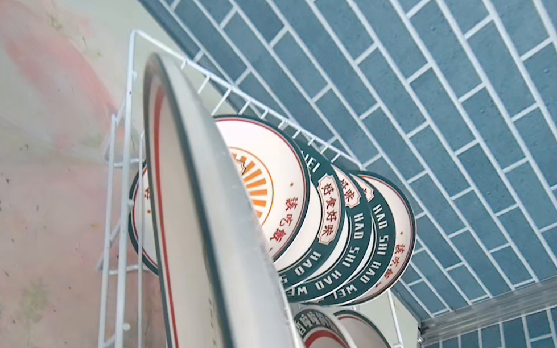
Which has the lower depth value, the plate at 222,305 or the spot at pixel 382,246? Reply in plain English. -> The plate at 222,305 is closest.
How far away from the viewer does the spot at pixel 318,258 sit? Roughly is fine. Reply in plain English. -> 38cm or so.
What is the direct line distance between the plate at 222,305 and the spot at pixel 553,158? Roughly is fine. Reply in plain English. -> ~62cm
I need to know if the spot at pixel 77,17 is closer than 70cm to the camera. Answer yes or no. -> yes
Depth order question: does the spot at pixel 468,22 come after the spot at pixel 403,186 going away from the camera? Answer yes or no. -> no
how far away is the spot at pixel 403,186 from the spot at pixel 318,258
Roughly is fine. Reply in plain English. -> ~31cm
Tell me how far it is between the spot at pixel 382,246 and the spot at pixel 293,85. Roughly is fine. Reply in plain English. -> The distance is about 27cm.
